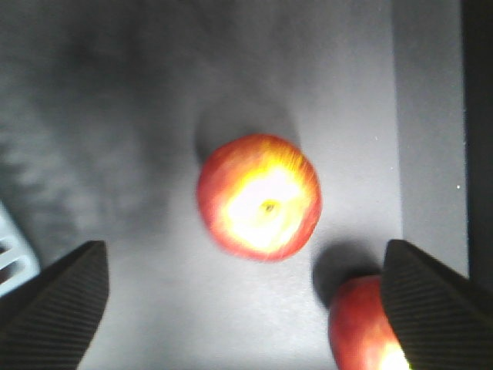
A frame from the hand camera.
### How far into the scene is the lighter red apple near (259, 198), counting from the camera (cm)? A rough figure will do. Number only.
19

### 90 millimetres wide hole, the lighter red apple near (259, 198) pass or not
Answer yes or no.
Yes

